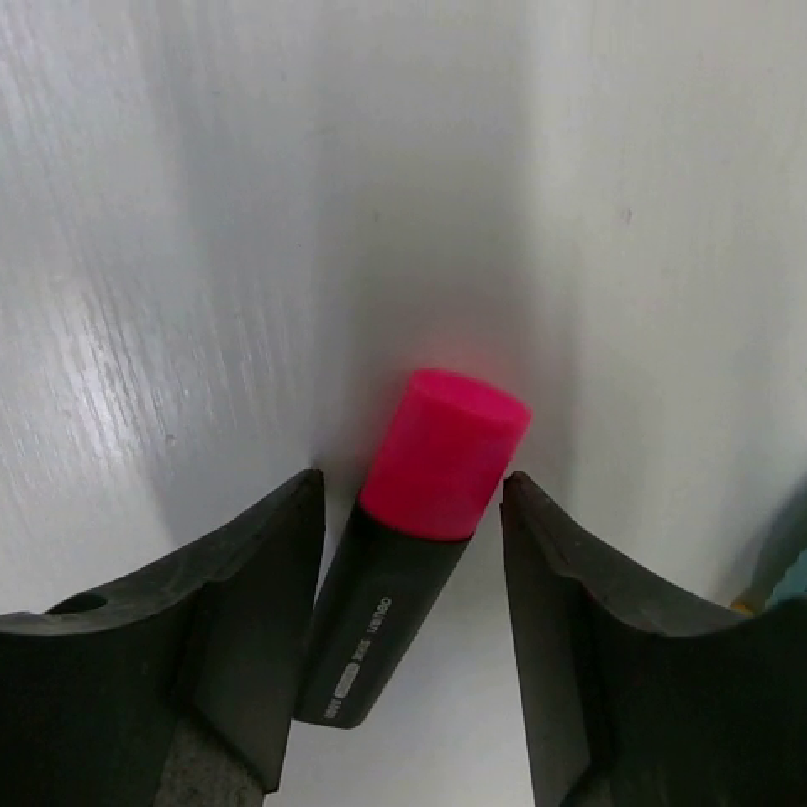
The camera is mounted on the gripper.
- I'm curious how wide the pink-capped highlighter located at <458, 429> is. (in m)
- 0.025 m
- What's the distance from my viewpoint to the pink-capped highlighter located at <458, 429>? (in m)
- 0.131 m
